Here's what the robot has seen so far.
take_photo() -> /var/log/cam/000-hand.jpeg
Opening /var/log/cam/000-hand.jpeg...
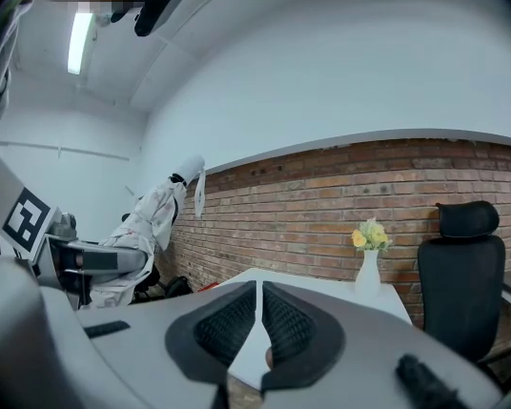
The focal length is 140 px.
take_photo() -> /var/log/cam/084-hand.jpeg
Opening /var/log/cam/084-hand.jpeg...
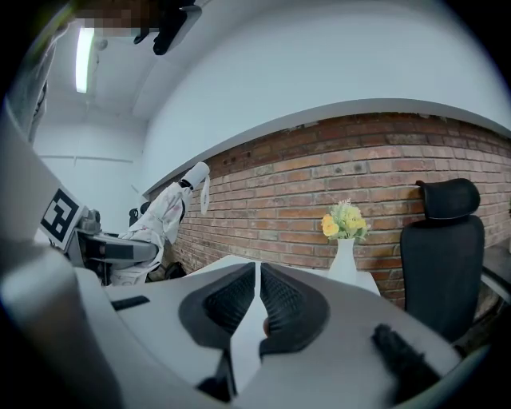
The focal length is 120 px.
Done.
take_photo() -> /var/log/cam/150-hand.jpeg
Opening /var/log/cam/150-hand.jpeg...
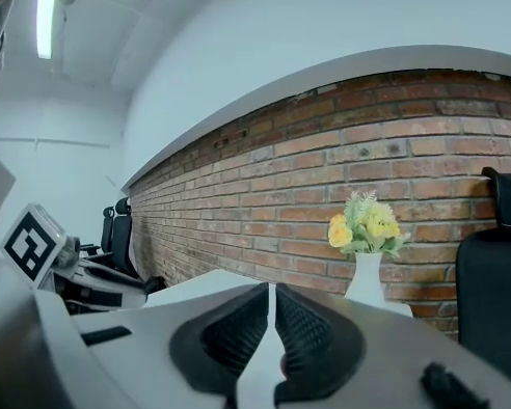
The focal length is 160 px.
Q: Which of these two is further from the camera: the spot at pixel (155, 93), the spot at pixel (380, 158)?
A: spot at pixel (155, 93)
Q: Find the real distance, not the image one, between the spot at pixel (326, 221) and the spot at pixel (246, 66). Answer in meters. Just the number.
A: 0.611
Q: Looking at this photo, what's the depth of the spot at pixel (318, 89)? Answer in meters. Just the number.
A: 0.454
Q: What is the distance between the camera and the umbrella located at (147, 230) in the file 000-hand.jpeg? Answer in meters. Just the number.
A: 0.164
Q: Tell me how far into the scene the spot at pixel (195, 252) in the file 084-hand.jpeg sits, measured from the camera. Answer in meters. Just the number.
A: 1.054
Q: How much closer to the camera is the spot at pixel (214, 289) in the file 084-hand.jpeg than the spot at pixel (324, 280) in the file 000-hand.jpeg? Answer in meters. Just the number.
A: 0.600
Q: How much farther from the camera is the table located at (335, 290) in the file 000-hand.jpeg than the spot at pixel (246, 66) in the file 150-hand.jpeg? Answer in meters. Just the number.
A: 0.079
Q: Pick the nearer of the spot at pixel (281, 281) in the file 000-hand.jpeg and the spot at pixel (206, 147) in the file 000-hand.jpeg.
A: spot at pixel (281, 281) in the file 000-hand.jpeg
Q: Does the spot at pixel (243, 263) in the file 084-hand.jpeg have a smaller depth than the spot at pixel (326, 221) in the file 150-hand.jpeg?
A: no
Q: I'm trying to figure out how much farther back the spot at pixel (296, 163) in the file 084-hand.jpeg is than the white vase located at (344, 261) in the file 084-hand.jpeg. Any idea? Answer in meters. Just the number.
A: 0.221
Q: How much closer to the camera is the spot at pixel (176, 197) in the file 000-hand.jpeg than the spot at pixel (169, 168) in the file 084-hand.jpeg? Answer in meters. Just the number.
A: 0.810
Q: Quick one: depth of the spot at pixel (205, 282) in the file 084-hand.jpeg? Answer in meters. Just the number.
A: 0.068
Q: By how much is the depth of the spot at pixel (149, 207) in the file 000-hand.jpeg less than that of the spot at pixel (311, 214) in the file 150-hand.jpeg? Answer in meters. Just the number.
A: 0.315
